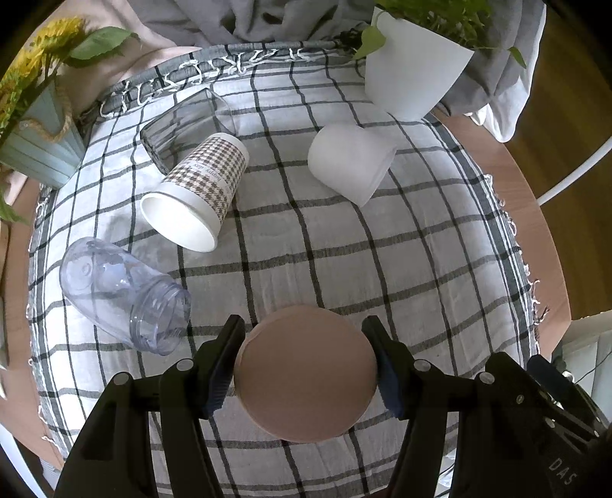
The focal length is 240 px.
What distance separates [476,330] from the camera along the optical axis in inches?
7.64

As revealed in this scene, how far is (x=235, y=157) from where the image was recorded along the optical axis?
0.603 ft

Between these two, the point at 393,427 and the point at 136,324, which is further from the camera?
the point at 393,427

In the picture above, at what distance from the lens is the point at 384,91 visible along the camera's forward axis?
25.3cm

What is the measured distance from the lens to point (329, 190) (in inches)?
9.00

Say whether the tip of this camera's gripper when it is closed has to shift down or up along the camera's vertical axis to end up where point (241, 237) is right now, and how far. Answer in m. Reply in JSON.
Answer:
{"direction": "up", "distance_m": 0.055}

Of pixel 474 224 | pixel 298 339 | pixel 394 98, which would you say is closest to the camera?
pixel 298 339

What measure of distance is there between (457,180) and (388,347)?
0.28 metres

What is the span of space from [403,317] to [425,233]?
0.09 meters

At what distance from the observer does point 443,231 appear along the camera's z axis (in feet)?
0.74

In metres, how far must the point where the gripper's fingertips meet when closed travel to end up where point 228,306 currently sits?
0.09

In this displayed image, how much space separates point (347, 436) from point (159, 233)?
259mm

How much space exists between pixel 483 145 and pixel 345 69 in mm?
284

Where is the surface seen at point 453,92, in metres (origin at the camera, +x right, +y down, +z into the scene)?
(0.268, -0.298, 0.273)

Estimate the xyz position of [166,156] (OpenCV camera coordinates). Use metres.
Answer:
(-0.141, -0.107, 0.195)

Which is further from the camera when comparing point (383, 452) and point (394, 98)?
point (394, 98)

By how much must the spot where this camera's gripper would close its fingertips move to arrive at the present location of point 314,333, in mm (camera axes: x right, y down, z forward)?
(4, -7, -45)

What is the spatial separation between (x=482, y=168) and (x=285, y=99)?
1.062 feet

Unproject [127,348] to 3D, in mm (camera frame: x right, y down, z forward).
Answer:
(-168, 84, 167)

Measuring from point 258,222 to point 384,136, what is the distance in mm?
199

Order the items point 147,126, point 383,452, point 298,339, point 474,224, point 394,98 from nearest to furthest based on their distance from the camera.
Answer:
point 298,339 < point 383,452 < point 147,126 < point 474,224 < point 394,98

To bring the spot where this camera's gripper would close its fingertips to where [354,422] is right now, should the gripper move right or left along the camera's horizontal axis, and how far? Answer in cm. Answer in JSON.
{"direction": "right", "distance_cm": 2.1}

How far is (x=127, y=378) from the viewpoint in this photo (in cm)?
6.0

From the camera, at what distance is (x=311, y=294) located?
0.20 metres

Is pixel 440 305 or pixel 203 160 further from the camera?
pixel 440 305

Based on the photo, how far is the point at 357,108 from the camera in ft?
0.90

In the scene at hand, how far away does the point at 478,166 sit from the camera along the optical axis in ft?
0.83
